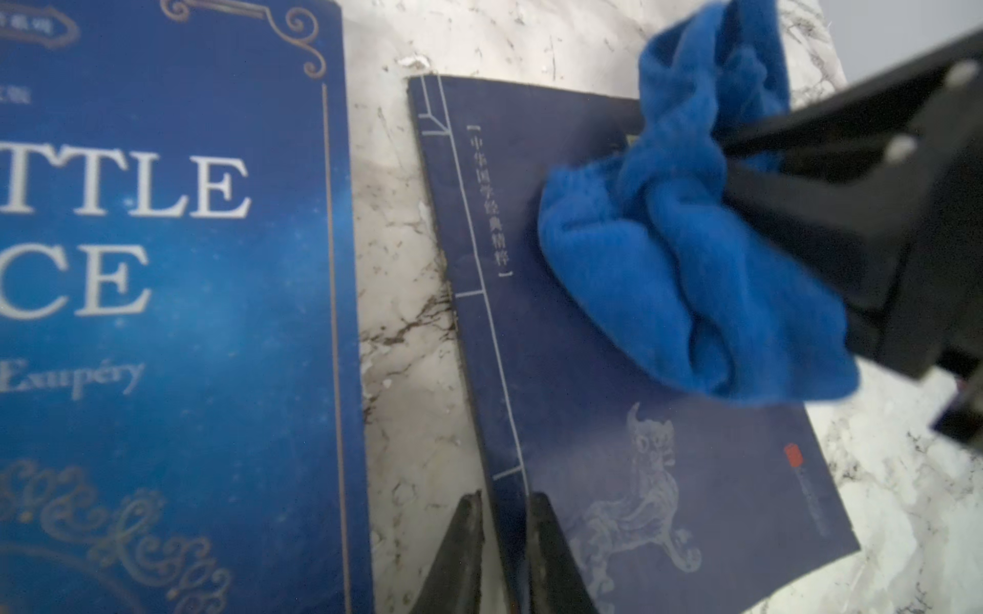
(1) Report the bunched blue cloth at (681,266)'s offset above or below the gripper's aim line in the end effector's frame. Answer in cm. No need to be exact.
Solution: Up by 5 cm
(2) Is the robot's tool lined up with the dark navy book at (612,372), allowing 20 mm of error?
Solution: No
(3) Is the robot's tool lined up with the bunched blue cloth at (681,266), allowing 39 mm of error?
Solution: No
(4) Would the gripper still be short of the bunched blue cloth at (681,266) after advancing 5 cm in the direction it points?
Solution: No
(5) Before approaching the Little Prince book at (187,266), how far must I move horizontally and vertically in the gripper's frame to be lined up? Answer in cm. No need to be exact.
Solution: Left by 7 cm and up by 6 cm
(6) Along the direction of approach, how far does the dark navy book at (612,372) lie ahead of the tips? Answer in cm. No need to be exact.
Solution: 3 cm
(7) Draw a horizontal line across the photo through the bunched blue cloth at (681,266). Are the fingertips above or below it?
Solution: Below
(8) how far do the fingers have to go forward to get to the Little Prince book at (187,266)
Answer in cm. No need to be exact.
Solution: 1 cm
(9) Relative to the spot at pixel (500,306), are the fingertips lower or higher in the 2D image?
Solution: Lower
